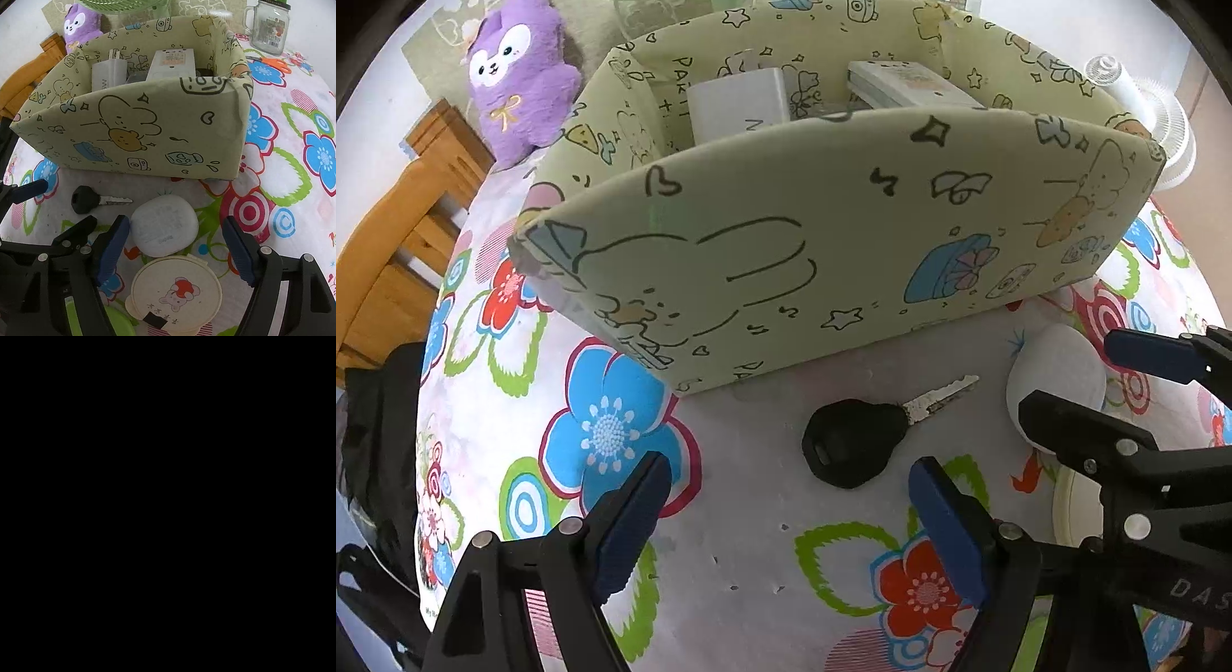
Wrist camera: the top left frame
Input: what is distance of the spot at pixel (310, 152) to the camera
No need to be exact.
Output: approximately 13 centimetres
Input: How much distance separates the camera from the spot at pixel (158, 164)? No need to be exact.
Output: approximately 11 centimetres
Input: Identify the one closer to the camera: the round cream lid seen at (176, 291) or the white charger seen at (109, 72).
Output: the round cream lid
Input: How far apart, point to point, are the round cream lid seen at (176, 291) and the white earbud case seen at (164, 229)? No need to be exact.
Output: approximately 5 centimetres
Input: how far behind the spot at pixel (206, 246), depth-wise, is the spot at pixel (130, 77)? No need to be exact.
Output: approximately 7 centimetres
Input: Under 18 centimetres from the camera, the white earbud case seen at (164, 229)? Write 1 for yes and 0 for no.
Output: 1
Input: Who is nearer to the camera, the spot at pixel (183, 216) or the spot at pixel (191, 138)?
Output: the spot at pixel (191, 138)
